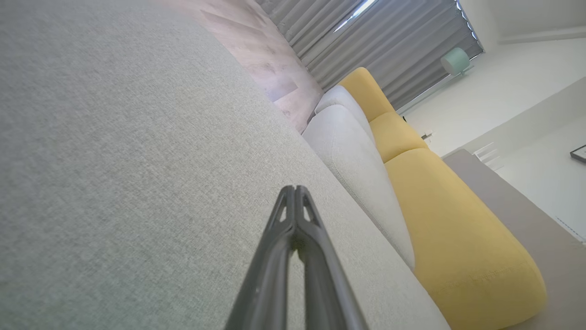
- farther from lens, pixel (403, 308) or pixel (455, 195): Pixel (455, 195)
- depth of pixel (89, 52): 16.9 centimeters
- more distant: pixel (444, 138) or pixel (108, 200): Pixel (444, 138)
